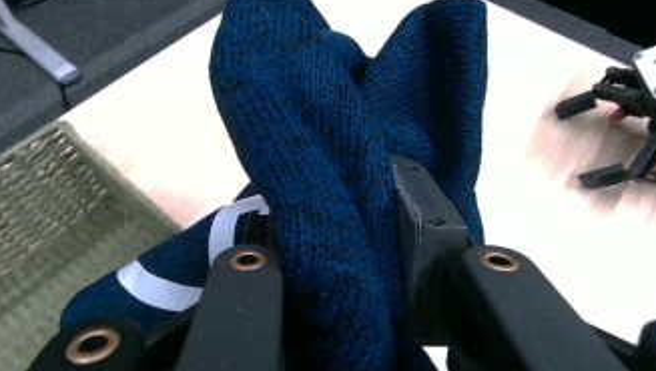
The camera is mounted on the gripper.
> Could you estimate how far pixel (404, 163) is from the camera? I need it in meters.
It's about 0.112 m away.
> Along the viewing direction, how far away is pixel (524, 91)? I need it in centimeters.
It's 53.6 cm away.
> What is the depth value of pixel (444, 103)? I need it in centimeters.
I'd estimate 13.1 cm.
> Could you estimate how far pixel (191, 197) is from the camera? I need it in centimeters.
Looks like 42.6 cm.
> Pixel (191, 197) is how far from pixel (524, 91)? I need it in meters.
About 0.411 m apart.
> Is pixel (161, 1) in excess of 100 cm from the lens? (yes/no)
Yes.
